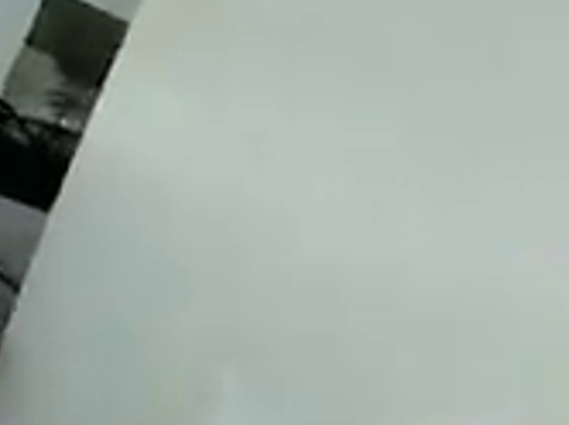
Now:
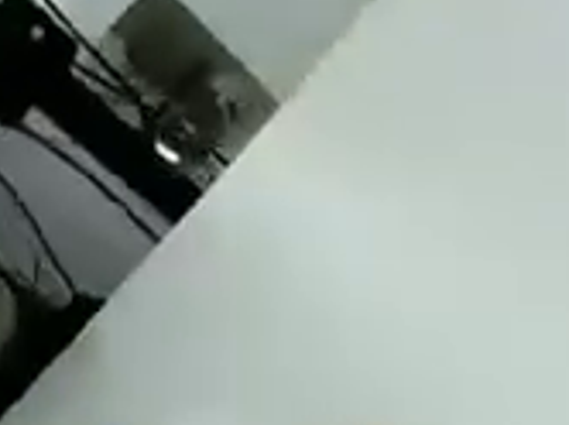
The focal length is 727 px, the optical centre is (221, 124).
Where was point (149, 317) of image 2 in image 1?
[52, 308]
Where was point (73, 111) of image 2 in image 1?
out of view
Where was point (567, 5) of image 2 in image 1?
out of view
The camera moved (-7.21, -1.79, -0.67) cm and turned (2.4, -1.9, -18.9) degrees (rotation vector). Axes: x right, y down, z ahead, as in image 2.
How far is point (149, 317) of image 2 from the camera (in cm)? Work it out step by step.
Same point in image 1: (52, 308)
Lens distortion: too large to triangulate
Depth ≈ 37.0 cm
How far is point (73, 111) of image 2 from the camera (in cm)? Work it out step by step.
Same point in image 1: out of view, so can't triangulate
Depth ≈ 49.1 cm
